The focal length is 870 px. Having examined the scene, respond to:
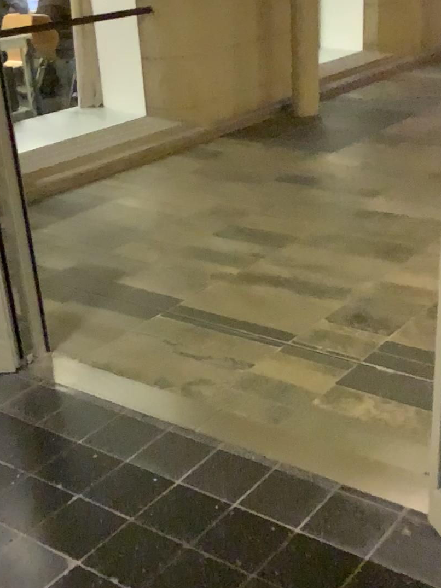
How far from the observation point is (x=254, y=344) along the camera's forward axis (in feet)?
10.7

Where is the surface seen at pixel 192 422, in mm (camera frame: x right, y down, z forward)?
(-89, 413, 2763)

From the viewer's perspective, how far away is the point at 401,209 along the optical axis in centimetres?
459

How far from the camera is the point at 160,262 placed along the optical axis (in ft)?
13.6

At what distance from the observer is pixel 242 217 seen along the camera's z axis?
4.69 meters

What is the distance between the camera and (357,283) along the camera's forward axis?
3.73 m

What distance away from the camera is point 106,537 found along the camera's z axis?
227 centimetres

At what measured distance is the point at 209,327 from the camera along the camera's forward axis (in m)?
3.42

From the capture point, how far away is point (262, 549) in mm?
2180

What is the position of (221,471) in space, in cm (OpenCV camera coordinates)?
(0, 52, 251)

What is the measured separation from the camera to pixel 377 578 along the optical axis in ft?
6.71
